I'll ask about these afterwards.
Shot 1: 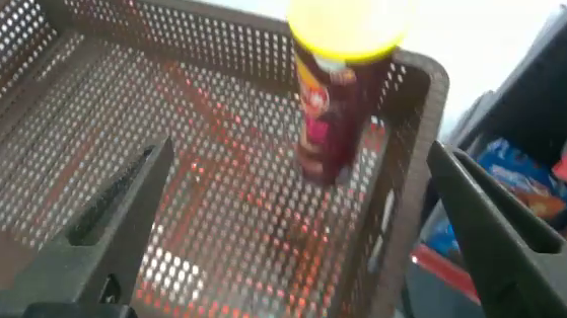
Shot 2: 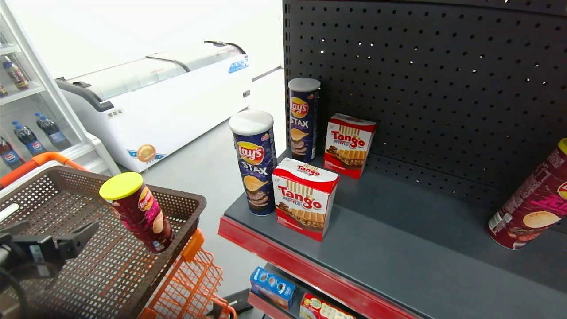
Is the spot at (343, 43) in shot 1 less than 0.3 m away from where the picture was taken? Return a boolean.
True
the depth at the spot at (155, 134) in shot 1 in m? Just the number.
0.410
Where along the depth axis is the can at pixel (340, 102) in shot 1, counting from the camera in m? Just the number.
0.194
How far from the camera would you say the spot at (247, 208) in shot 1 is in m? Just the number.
0.364
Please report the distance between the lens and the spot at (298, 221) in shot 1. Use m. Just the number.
0.354
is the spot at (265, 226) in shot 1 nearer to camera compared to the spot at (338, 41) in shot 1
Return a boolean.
False
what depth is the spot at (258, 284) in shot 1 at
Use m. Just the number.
0.332
